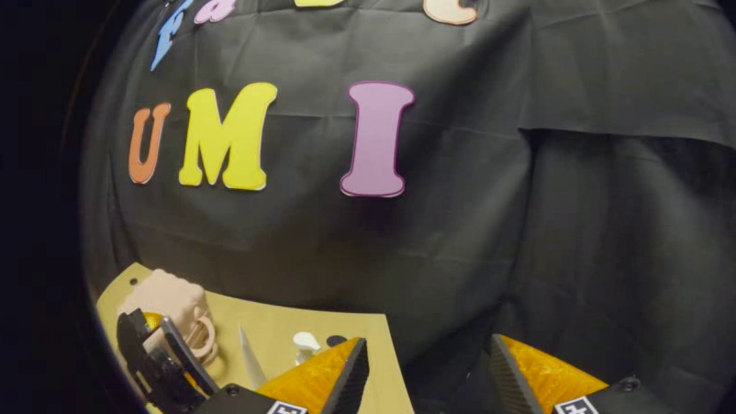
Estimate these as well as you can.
1. camera to pixel x=217, y=63 distance pls
[A] 68.6 centimetres [B] 34.0 centimetres
A
2. camera to pixel x=492, y=138 distance pls
[A] 54.4 centimetres [B] 38.3 centimetres [C] 109.9 centimetres [D] 77.3 centimetres
D
3. camera to pixel x=418, y=331 distance pls
[A] 85.8 centimetres [B] 176.0 centimetres [C] 41.8 centimetres [D] 361.1 centimetres
A
4. camera to pixel x=230, y=133 distance pls
[A] 40.9 centimetres [B] 72.4 centimetres
B
5. camera to pixel x=373, y=139 distance pls
[A] 75.0 centimetres [B] 52.9 centimetres
A
6. camera to pixel x=263, y=81 distance pls
[A] 140.3 centimetres [B] 70.9 centimetres [C] 35.8 centimetres [D] 18.1 centimetres
B
